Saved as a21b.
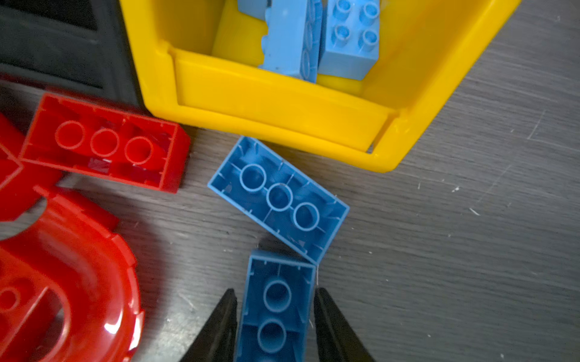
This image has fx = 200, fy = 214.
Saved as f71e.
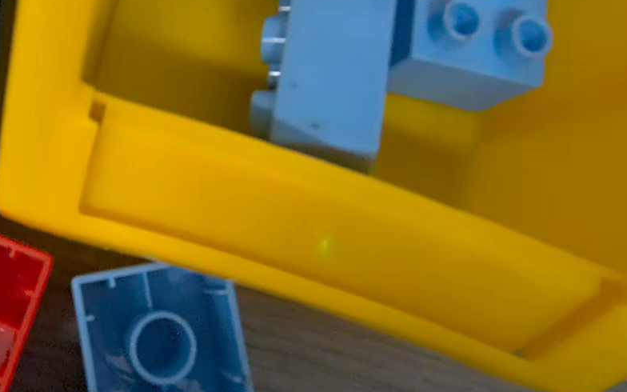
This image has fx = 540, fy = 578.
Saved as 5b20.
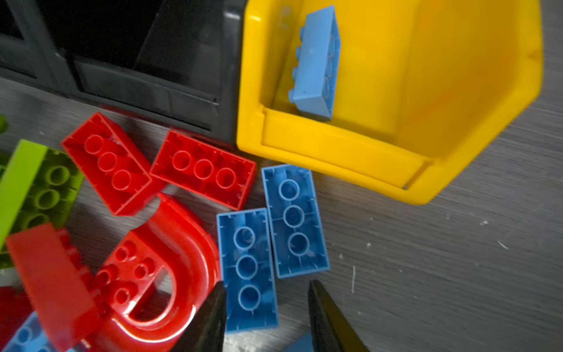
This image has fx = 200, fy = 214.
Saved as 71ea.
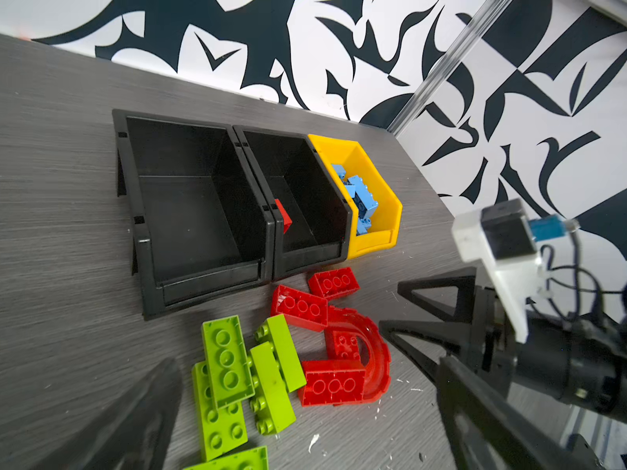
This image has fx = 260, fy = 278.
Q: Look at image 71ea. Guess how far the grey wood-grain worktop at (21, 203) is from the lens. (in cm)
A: About 23.9 cm
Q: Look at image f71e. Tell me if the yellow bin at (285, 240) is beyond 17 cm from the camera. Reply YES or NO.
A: NO
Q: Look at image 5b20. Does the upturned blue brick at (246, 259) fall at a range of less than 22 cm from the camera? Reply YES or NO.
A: YES
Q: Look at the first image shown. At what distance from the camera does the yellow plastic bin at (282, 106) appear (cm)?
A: About 8.8 cm
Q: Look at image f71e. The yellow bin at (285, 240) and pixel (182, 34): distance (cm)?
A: About 6.1 cm
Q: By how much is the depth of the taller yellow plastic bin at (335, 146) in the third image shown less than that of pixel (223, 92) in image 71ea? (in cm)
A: 39.9 cm
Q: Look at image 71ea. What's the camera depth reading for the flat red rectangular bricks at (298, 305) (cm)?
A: About 31.0 cm
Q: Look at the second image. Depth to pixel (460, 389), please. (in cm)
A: About 15.5 cm
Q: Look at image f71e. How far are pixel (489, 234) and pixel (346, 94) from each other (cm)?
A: About 3.3 cm
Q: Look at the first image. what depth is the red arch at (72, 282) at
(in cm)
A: About 9.3 cm
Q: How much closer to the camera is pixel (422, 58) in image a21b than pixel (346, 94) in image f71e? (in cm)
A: 2.9 cm
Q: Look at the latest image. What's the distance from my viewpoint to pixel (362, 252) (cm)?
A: About 38.5 cm
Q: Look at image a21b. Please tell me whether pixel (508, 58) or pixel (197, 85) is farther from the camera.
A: Pixel (508, 58)
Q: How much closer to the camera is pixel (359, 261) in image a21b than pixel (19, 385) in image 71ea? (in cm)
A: 6.1 cm
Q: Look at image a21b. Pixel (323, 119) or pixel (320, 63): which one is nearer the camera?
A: Pixel (323, 119)
